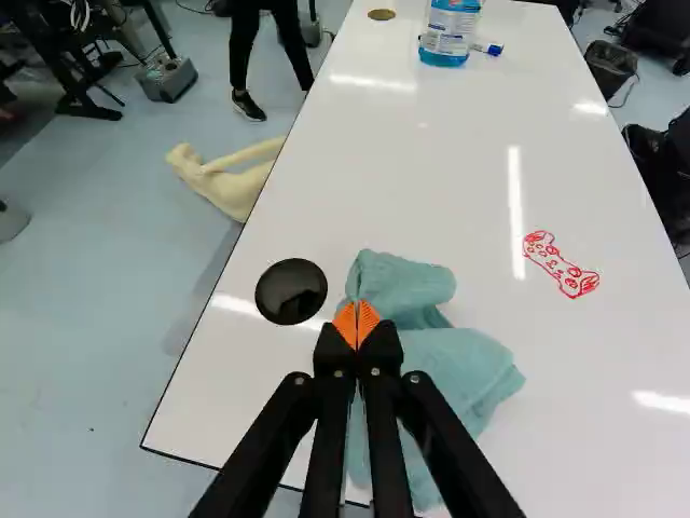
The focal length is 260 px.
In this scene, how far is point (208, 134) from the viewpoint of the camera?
5.356 feet

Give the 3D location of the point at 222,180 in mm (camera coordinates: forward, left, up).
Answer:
(1083, 560, 379)

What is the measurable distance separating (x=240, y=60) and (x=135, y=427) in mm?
1905

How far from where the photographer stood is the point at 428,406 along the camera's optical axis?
0.110 meters

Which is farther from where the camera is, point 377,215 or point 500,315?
point 377,215

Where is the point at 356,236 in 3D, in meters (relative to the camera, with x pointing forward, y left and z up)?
(0.356, -0.002, 0.046)

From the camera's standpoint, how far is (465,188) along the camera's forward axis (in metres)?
0.395

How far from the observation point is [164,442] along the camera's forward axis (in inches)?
9.62

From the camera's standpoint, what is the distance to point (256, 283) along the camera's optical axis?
32.4cm

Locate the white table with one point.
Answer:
(453,183)

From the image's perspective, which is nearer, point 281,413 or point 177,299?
point 281,413

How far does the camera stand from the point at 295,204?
1.262ft

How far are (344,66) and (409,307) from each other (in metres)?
0.609

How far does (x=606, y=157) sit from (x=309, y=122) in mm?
522

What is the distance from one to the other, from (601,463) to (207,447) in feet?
1.228

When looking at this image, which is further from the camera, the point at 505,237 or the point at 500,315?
the point at 505,237

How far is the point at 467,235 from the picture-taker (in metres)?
0.354

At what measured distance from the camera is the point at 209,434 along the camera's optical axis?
248 mm
